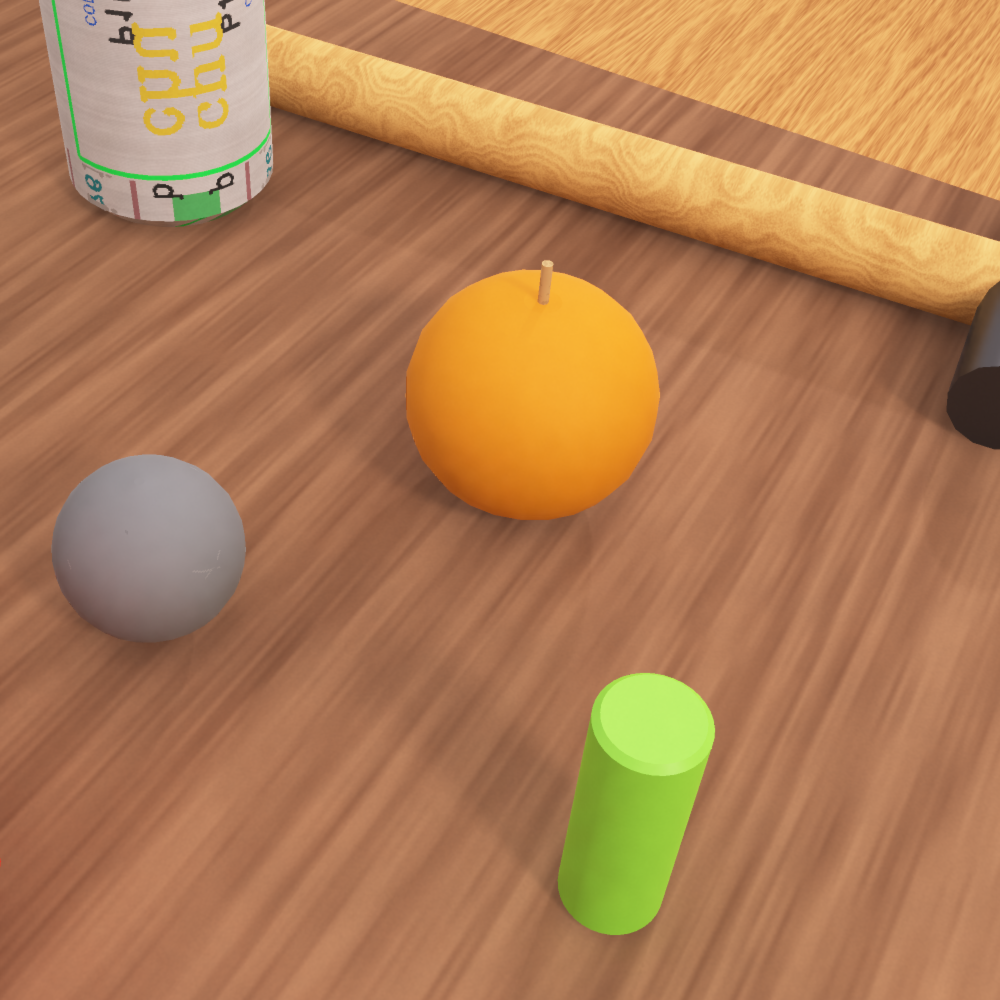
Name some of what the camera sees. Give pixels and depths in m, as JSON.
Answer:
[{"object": "ball", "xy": [148, 548], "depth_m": 0.266}]

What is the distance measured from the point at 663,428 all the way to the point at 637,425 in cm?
5.5

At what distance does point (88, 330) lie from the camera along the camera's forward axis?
1.200 feet

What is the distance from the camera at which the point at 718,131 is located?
1.530 feet

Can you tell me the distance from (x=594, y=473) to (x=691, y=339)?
0.323ft

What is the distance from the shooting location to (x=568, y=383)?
289 mm

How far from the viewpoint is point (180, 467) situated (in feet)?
0.914

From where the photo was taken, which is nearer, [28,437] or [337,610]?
[337,610]

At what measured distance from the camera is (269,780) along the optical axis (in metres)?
0.271

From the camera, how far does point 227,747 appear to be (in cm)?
27.5

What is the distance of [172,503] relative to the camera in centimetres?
27.0

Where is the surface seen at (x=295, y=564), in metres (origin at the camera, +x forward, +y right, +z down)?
(0.312, -0.047, 0.015)

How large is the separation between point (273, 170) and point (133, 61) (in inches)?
2.97

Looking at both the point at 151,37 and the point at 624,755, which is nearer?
the point at 624,755

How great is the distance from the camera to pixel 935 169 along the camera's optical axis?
187.3 cm

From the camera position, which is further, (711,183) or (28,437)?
(711,183)

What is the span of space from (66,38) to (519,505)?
183mm

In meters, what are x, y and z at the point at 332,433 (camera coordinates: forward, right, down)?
(0.344, -0.043, -0.017)
